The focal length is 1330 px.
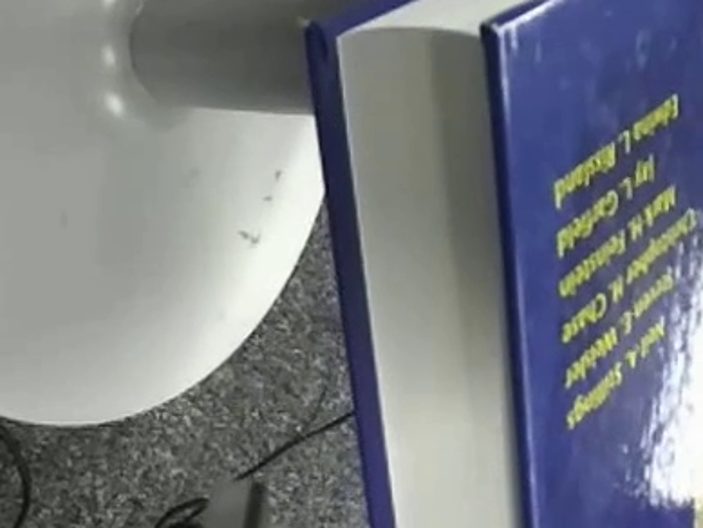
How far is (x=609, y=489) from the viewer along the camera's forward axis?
24.3 centimetres

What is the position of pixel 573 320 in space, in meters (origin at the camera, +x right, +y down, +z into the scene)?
(0.037, 0.010, 0.219)

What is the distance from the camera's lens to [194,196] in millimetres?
1085

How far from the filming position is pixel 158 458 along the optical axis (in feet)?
3.776

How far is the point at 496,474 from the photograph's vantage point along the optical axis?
0.218 metres

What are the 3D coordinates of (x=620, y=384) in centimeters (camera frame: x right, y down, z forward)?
(4.9, 2.2, 23.9)

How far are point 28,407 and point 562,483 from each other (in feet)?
2.563

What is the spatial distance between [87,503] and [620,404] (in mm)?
907

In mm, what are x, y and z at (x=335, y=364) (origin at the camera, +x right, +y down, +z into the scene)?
(-17, 105, 1350)

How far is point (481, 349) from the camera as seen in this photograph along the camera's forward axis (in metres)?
0.211

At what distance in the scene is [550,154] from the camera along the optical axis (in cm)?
20.3

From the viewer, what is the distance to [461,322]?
0.212 metres

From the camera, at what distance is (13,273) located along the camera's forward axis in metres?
0.941

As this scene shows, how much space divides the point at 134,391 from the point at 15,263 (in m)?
0.157

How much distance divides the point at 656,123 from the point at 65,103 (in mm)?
775

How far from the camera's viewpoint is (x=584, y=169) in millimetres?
215
